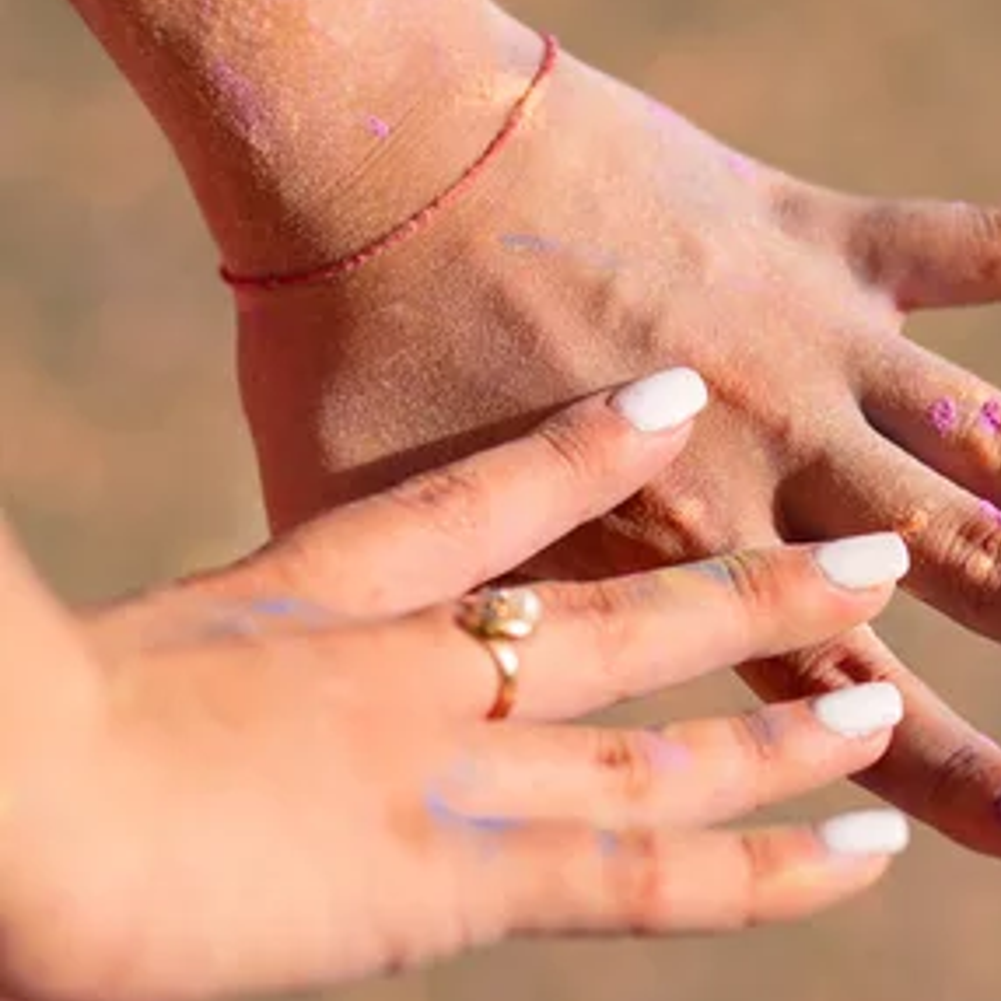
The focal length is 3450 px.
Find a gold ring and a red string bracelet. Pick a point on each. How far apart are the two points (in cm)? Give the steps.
Gold ring: pixel (502, 635), depth ~ 47.0 cm
Red string bracelet: pixel (421, 215), depth ~ 52.3 cm
Difference across the image ~ 6.8 cm
Depth difference = 52.3 - 47.0 = 5.3 cm
Total distance = sqrt(difference across the image**2 + depth difference**2) = sqrt(6.8**2 + 5.3**2) = 8.6 cm
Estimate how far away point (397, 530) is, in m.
0.479
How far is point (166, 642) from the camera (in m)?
0.452
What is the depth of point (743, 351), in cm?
52.7
